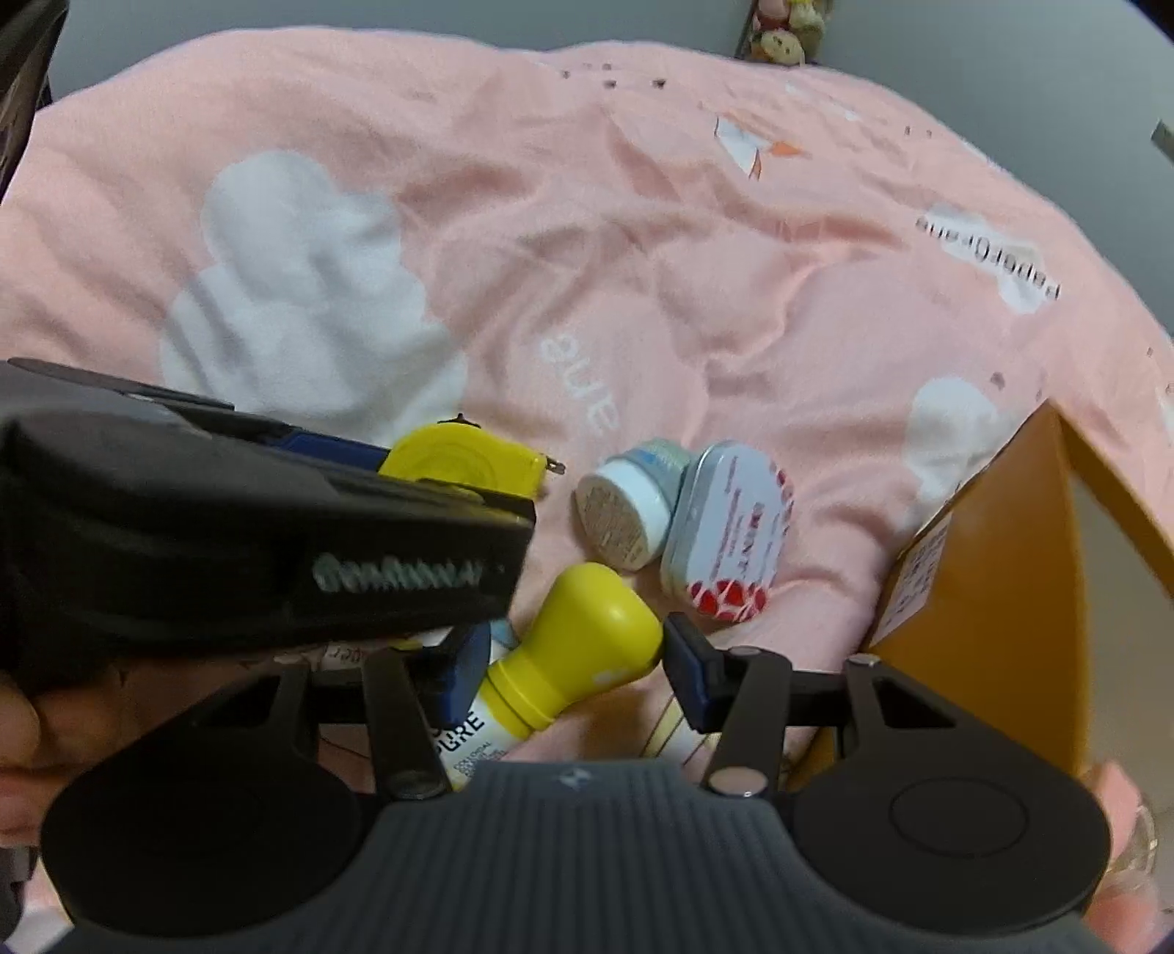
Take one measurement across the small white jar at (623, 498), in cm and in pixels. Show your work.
Physical span ≈ 3.7 cm
Edges: (577, 484), (672, 514)
Apparent span = √((672 − 577)² + (514 − 484)²) = 100 px
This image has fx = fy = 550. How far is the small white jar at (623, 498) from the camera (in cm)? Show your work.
Depth = focal length × physical span / apparent span = 550 × 3.7 / 100 = 20.4 cm
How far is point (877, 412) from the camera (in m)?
0.225
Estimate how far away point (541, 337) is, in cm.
21.6
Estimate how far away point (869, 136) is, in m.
0.462
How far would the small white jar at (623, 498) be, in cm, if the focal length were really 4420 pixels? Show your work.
Depth = focal length × physical span / apparent span = 4420 × 3.7 / 100 = 163.5 cm
